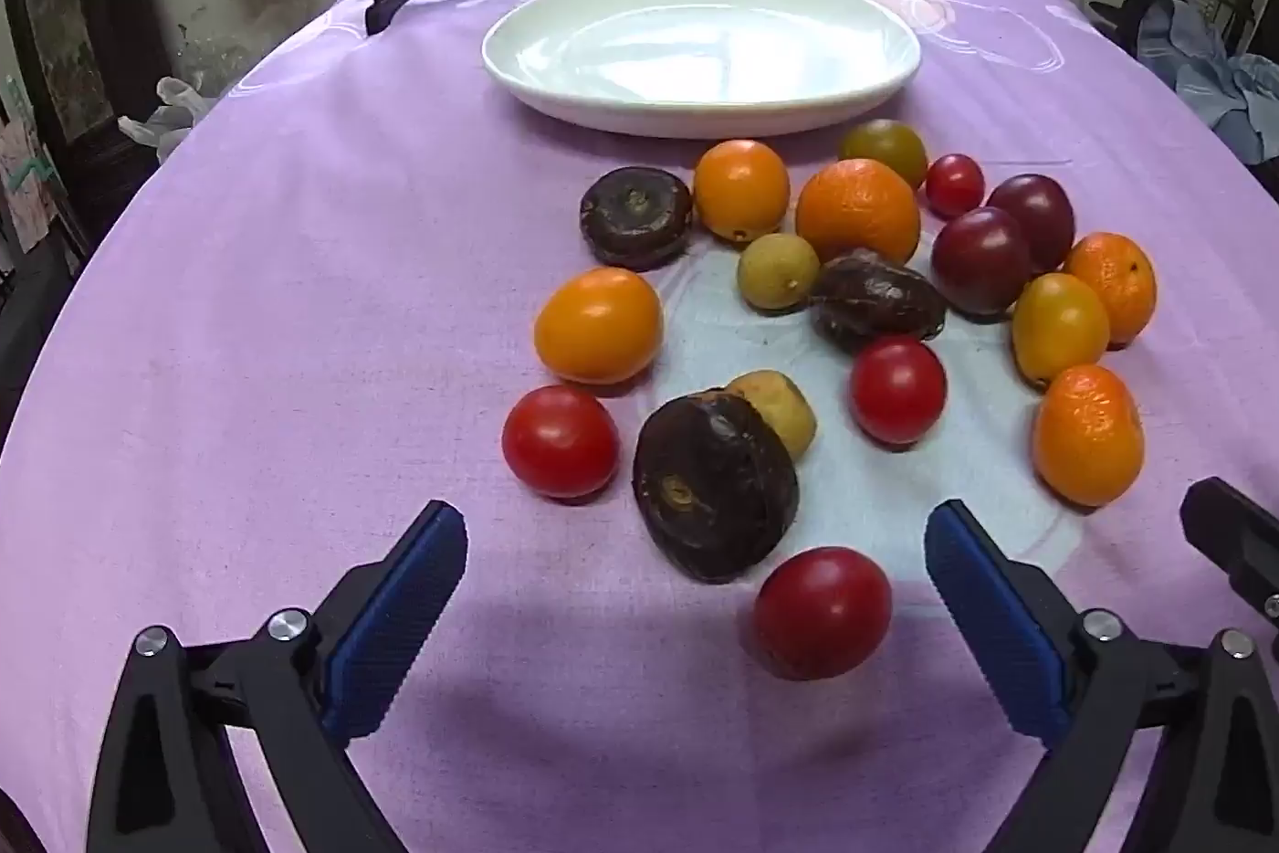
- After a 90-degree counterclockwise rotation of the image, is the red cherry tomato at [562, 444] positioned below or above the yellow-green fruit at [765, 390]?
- below
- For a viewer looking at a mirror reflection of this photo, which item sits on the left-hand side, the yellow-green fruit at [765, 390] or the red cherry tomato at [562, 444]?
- the yellow-green fruit
